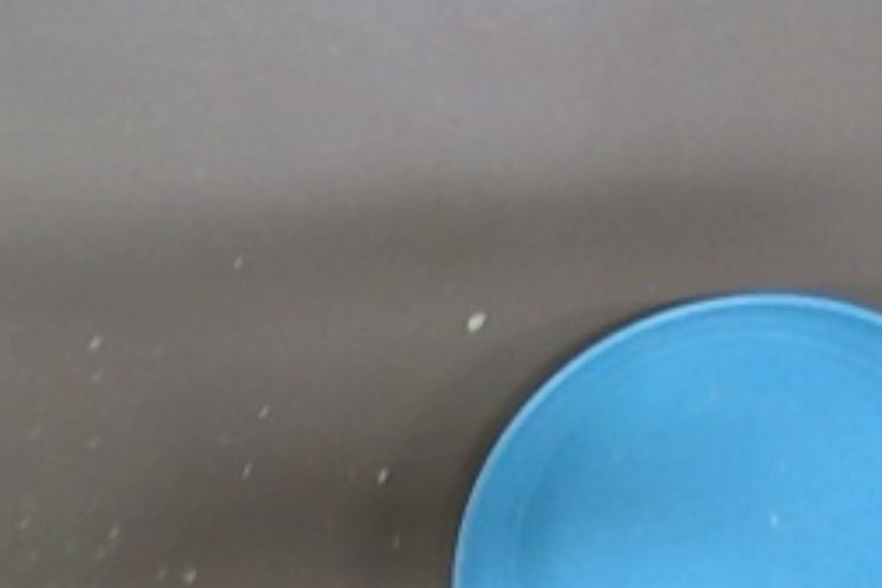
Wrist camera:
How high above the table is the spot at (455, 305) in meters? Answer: 0.000 meters.
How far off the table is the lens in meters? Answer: 0.440 meters.
